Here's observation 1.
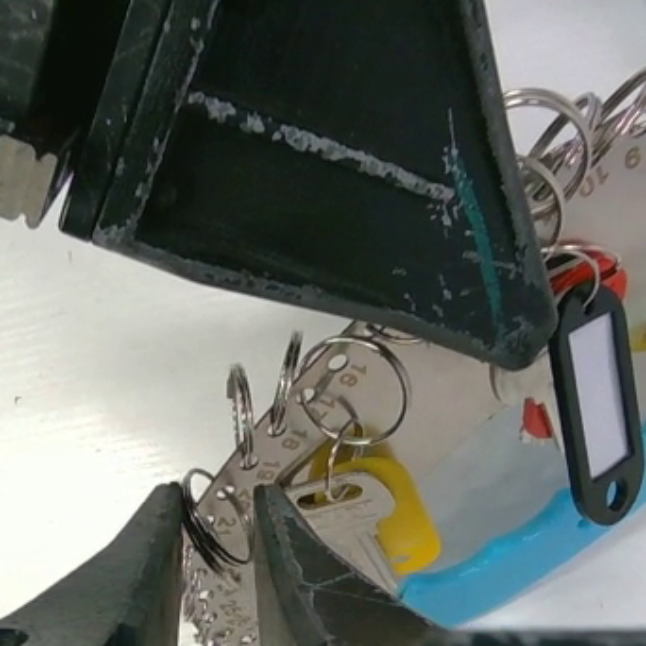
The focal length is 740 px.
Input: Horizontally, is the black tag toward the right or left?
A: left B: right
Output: B
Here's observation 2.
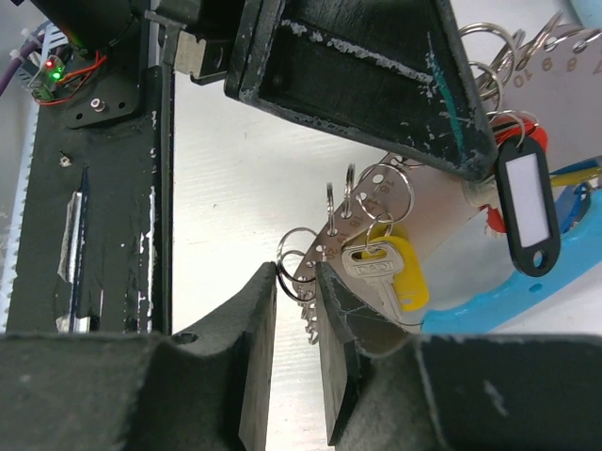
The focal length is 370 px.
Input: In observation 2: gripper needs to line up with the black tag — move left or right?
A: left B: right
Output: B
